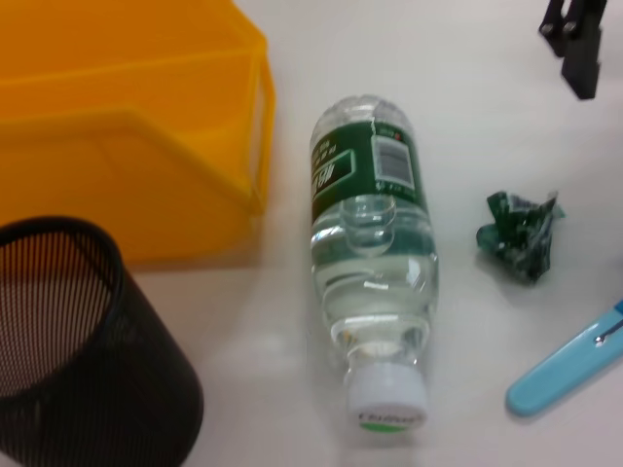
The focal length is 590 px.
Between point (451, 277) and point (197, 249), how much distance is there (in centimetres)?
14.0

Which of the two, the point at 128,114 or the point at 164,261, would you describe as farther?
the point at 164,261

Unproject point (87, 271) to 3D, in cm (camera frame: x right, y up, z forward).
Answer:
(-9.2, -1.5, 25.1)

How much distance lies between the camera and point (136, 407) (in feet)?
0.763

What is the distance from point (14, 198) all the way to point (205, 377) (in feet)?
0.427

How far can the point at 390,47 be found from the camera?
0.451 metres

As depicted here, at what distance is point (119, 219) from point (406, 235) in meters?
0.150

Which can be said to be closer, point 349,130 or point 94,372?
point 94,372

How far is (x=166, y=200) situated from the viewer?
0.973 feet

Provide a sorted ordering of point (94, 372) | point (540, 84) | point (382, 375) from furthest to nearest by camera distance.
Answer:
point (540, 84), point (382, 375), point (94, 372)

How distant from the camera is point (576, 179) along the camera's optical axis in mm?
338

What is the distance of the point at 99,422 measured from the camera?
0.218 metres

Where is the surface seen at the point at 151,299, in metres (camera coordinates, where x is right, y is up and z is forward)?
(-0.086, -0.036, 0.333)

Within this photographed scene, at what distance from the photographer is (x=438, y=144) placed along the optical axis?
375 mm

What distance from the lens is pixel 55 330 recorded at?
0.861ft

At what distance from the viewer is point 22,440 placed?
0.204 m

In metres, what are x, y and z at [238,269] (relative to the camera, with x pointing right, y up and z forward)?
(-0.038, -0.020, 0.336)

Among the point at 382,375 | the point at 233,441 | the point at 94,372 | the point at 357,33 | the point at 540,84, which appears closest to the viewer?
the point at 94,372

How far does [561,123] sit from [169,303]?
25.9cm

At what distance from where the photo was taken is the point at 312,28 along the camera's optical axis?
1.594 feet

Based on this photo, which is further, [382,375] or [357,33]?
[357,33]

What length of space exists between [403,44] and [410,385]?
30.1 centimetres

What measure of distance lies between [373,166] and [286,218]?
0.282ft
